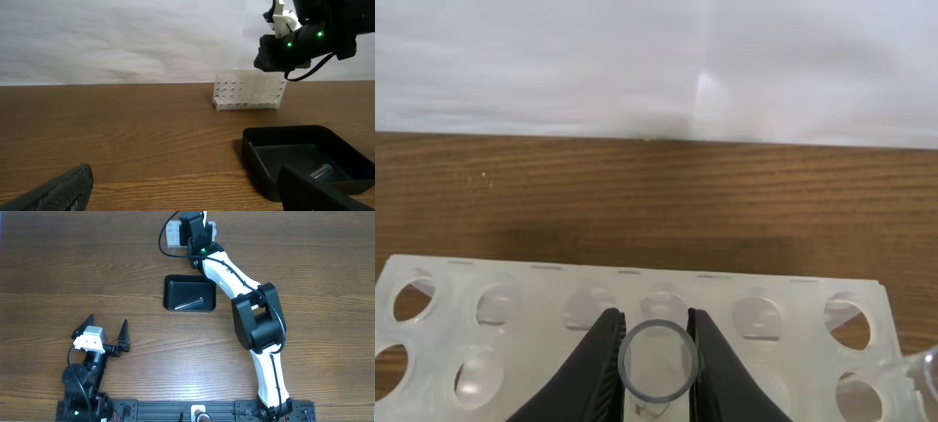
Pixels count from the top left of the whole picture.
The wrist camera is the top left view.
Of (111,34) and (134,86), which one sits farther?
(134,86)

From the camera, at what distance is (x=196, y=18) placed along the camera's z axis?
1.804 feet

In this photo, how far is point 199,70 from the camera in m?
0.63

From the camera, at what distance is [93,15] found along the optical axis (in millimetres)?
510

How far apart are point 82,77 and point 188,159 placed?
17.68 inches

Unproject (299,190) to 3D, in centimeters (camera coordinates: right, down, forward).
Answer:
(4.7, 3.4, 7.6)

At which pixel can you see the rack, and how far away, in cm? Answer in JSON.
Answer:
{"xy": [249, 92], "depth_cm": 48.8}

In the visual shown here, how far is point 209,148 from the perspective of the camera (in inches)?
14.64

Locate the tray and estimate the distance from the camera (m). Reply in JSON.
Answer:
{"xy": [257, 158], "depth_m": 0.303}

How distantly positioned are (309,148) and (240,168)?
0.17 metres

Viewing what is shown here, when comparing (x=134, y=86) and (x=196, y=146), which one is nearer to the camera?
(x=196, y=146)

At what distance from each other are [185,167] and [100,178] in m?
0.14

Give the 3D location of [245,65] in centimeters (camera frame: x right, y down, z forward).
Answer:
(21.3, -13.9, 64.8)

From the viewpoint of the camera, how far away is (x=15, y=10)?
48.5cm

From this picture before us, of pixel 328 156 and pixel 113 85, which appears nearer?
pixel 328 156

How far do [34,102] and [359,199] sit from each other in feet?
2.35

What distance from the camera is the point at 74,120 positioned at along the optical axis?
435 mm

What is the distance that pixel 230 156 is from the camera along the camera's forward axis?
1.169ft

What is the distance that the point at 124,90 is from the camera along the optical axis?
580mm
